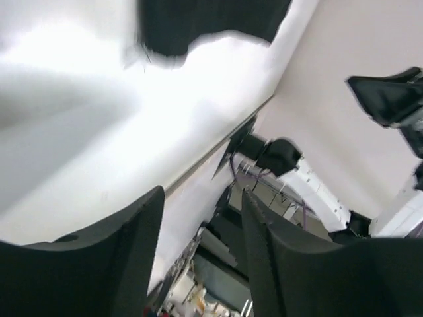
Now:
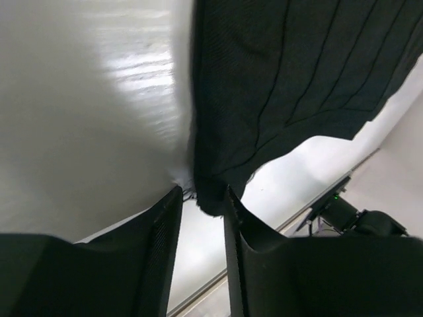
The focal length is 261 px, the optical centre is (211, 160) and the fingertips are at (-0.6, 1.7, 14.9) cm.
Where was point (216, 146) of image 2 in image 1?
out of view
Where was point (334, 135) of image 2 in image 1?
[251, 32]
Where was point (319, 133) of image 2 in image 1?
[237, 28]
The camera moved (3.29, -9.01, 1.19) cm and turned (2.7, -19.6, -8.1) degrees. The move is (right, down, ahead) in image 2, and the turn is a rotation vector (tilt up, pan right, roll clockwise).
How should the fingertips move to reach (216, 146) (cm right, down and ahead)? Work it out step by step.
In image 1: out of view, so can't triangulate
Depth ~ 13.2 cm
Right of the camera = (x - centre x) * depth / focal length = (216 - 211) * 13.2 / 261 = 0.3 cm
Down from the camera = (y - centre y) * depth / focal length = (146 - 160) * 13.2 / 261 = -0.7 cm
Offset = (right, down, depth) - fingertips = (0.3, -0.7, 13.2) - (-0.6, 1.7, 14.9) = (0.9, -2.4, -1.7) cm
Would the fingertips close on that exact spot? no
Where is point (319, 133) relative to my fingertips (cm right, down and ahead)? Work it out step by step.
In image 1: (237, 28)
Lens distortion: small
Corrected for the turn = (237, 28) rotated by (-2.7, 19.6, 8.1) degrees = (352, 41)
Disparity in y = 41 - 133 = -92 px
Pixels from centre = 41 - 160 = -119 px
Depth = (focal length * move down - pixels from centre * move ahead) / disparity = (261 * (-9.01) - (-119) * 1.19) / (-92) = (-2351.61 - (-141.61)) / (-92) = -2210 / (-92) = 24.0 cm
Right of the camera = (x - centre x) * depth / focal length = (319 - 211) * 24.0 / 261 = 9.9 cm
Down from the camera = (y - centre y) * depth / focal length = (133 - 160) * 24.0 / 261 = -2.5 cm
Offset = (right, down, depth) - fingertips = (9.9, -2.5, 24.0) - (-0.6, 1.7, 14.9) = (10.5, -4.2, 9.1) cm
Would the fingertips close on that exact spot? no
